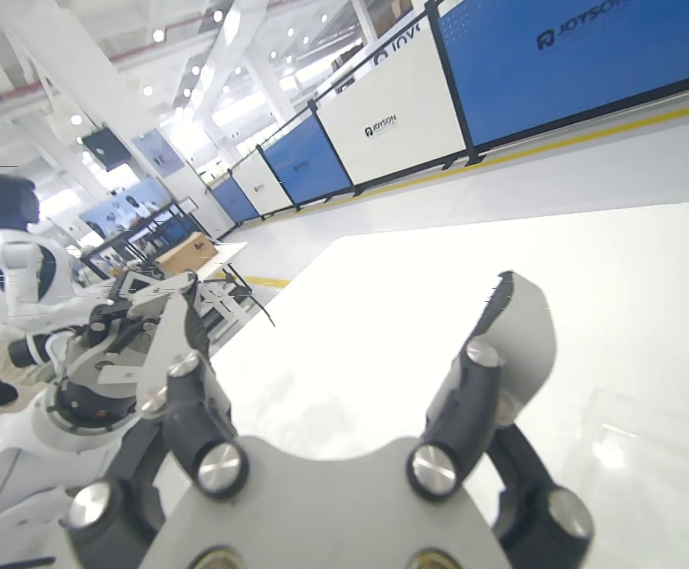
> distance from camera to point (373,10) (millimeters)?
4253 millimeters
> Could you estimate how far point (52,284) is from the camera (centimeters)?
103.2 centimeters
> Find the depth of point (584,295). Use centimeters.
28.3 centimeters
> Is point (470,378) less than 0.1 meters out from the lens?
Yes
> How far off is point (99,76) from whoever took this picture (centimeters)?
309.8 centimeters
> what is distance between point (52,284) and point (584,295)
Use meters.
1.510 meters
